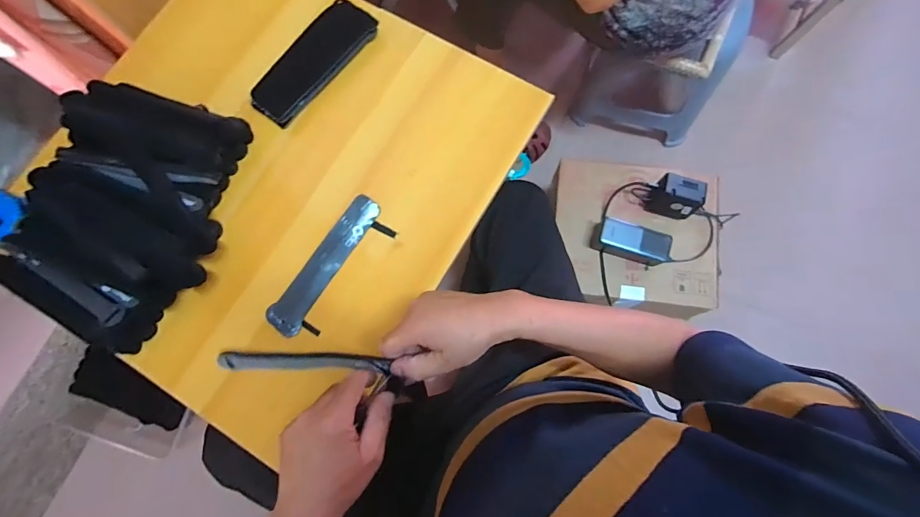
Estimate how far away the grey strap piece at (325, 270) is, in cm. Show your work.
Endpoints: (380, 208), (280, 334)
True size ≈ 20.8 cm
Size in pixels = sqrt((380 - 280)^2 + (334 - 208)^2) = 161 px
Focal length ≈ 410 px
Distance from the camera = focal length * true size / size in pixels = 410 * 20.8 / 161 = 53.0 cm
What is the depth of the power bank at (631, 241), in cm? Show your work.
Endpoints: (593, 235), (672, 259)
True size ≈ 15.5 cm
Size in pixels = sqrt((672 - 593)^2 + (259 - 235)^2) = 83 px
Distance from the camera = focal length * true size / size in pixels = 410 * 15.5 / 83 = 76.6 cm
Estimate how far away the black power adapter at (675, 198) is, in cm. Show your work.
Endpoints: (650, 189), (704, 204)
True size ≈ 10.6 cm
Size in pixels = sqrt((704 - 650)^2 + (204 - 189)^2) = 56 px
Distance from the camera = focal length * true size / size in pixels = 410 * 10.6 / 56 = 77.6 cm
